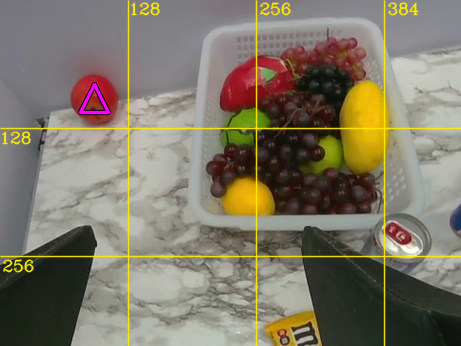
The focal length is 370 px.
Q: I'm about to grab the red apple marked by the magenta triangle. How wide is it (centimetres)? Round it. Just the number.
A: 8
